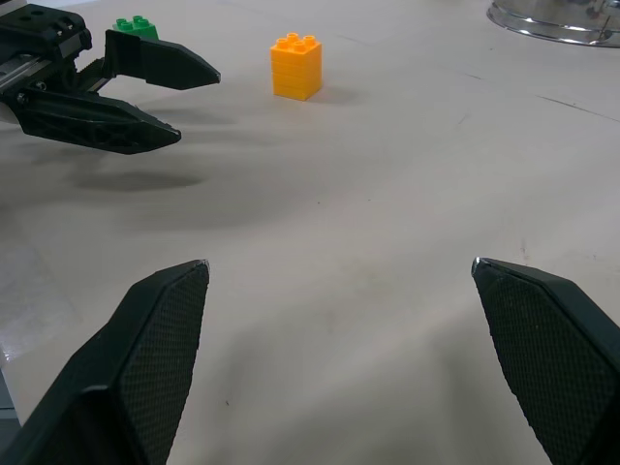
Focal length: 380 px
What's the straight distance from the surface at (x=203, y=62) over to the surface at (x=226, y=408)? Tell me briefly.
~202mm
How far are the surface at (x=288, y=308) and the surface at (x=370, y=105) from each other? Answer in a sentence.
It comes to 186mm.
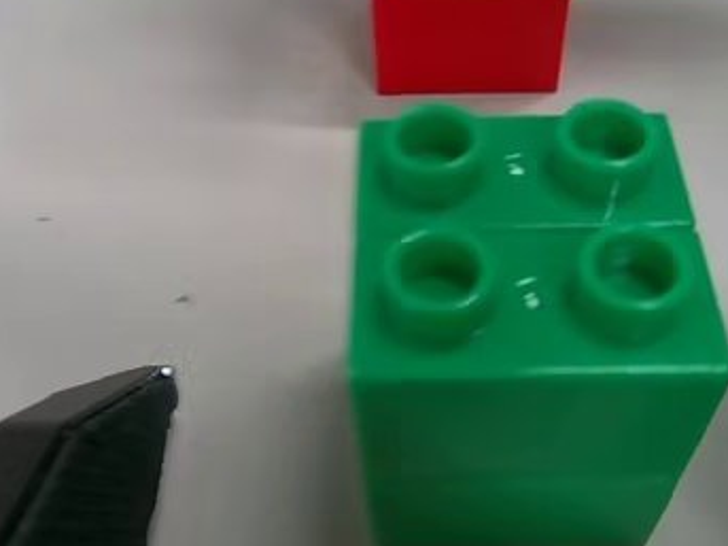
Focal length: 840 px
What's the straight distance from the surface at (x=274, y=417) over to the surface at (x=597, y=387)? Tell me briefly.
~47mm
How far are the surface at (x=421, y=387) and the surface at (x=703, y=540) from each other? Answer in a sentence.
It comes to 45mm.
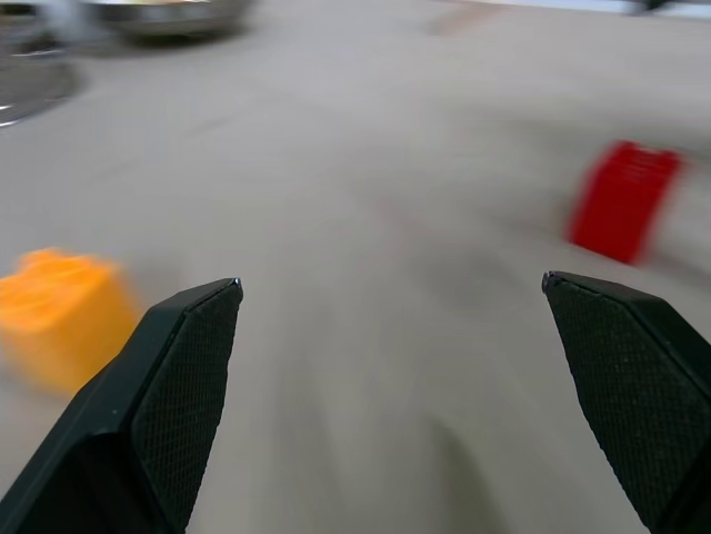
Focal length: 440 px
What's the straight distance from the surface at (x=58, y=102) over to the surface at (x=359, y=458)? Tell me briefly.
~405mm
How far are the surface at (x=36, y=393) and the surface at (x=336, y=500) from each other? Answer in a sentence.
It comes to 112mm.
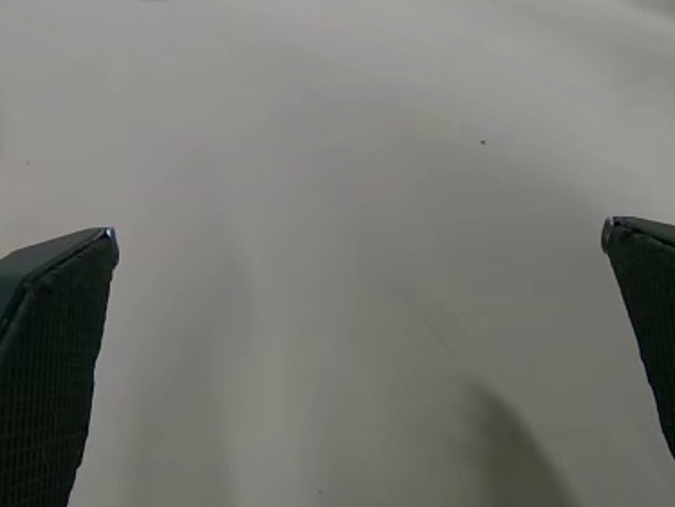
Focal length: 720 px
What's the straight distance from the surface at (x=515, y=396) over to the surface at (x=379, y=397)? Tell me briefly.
~24mm
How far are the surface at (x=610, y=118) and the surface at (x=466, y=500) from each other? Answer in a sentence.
It comes to 116mm.
